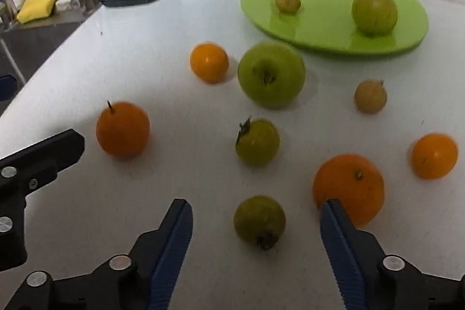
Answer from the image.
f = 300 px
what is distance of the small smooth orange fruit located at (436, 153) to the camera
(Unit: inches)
Depth: 6.7 inches.

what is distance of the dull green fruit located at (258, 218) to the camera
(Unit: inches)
Depth: 6.0 inches.

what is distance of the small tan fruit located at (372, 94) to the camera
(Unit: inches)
Depth: 8.4 inches.

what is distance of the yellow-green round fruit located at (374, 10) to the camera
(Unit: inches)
Depth: 10.4 inches.

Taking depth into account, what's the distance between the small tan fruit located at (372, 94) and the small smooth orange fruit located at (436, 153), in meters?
It comes to 0.068 meters.

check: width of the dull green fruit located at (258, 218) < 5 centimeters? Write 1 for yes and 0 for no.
1

